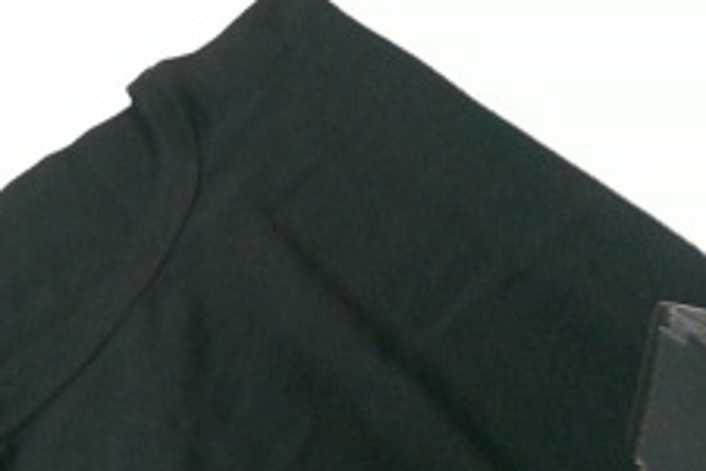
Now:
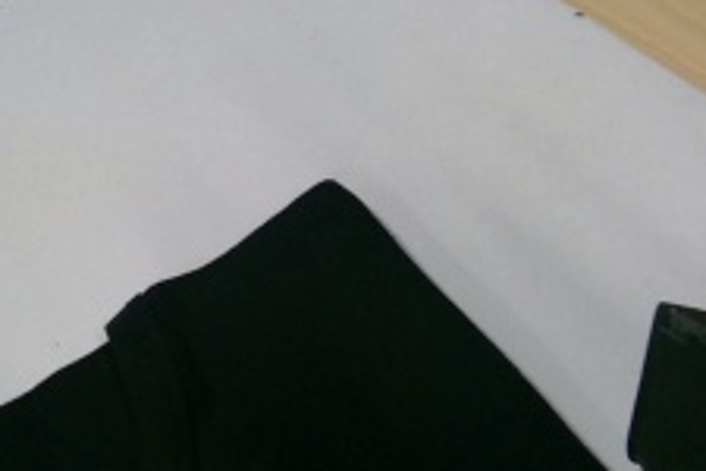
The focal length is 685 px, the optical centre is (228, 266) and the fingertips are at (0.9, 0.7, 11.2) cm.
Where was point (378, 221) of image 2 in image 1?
[342, 11]
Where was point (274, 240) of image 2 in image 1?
[250, 26]
